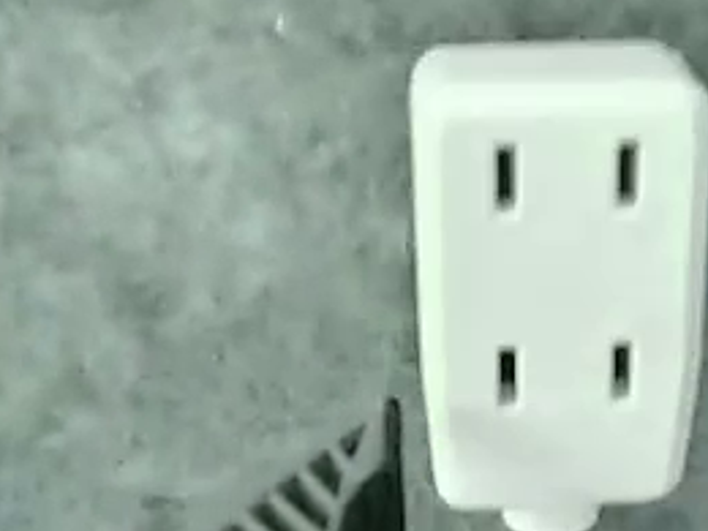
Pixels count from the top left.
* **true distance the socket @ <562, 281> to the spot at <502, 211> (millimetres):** 10
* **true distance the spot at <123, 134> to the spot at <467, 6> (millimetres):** 41
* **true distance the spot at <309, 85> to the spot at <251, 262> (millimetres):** 22
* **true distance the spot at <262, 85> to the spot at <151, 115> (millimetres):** 13
